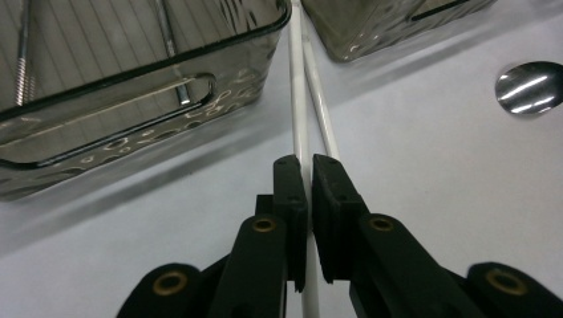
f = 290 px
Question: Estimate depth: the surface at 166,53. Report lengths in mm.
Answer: 173mm from the camera.

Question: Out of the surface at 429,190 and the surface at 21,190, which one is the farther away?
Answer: My answer is the surface at 429,190.

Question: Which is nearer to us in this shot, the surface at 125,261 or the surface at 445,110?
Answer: The surface at 125,261 is in front.

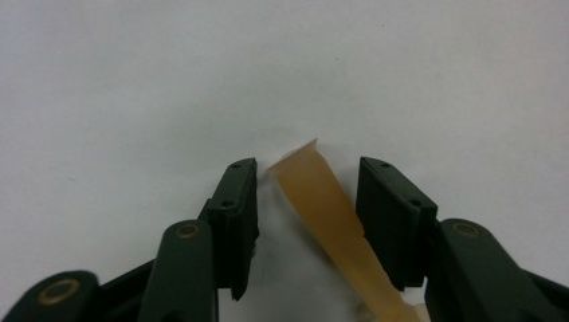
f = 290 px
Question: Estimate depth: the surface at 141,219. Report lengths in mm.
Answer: 110mm from the camera.

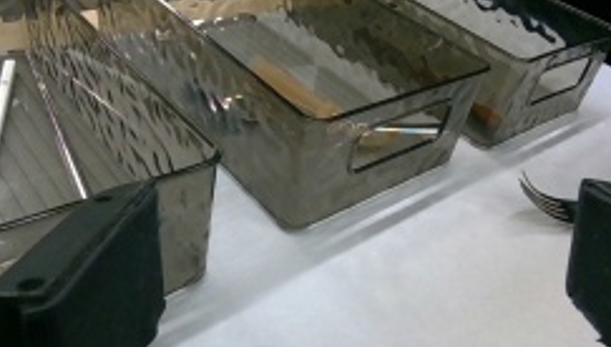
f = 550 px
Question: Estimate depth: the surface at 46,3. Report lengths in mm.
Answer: 345mm from the camera.

